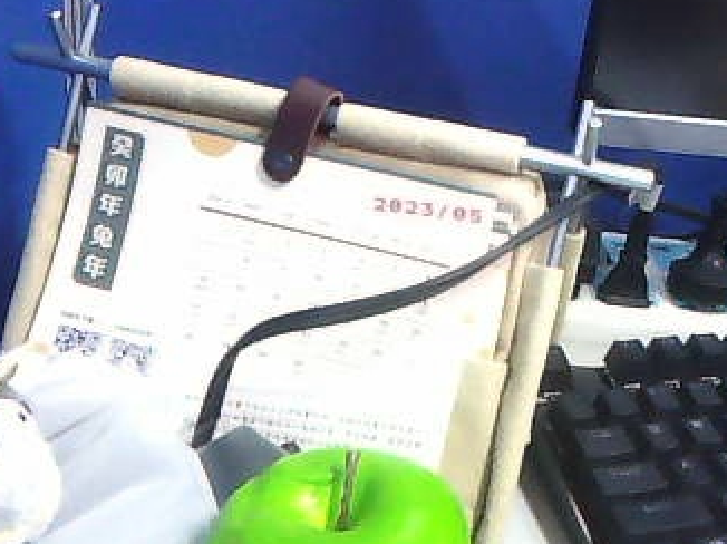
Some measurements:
* **lens-to-pixel (119, 302) distance:** 39 centimetres.
* **farther object (pixel (3, 299) | pixel (674, 81)):** Pixel (3, 299).
* **pixel (596, 364) farther than pixel (304, 188) by:** 8 centimetres.
* **pixel (719, 81) depth (from camera):** 39 centimetres.
* **pixel (65, 395) z-depth:** 36 centimetres.
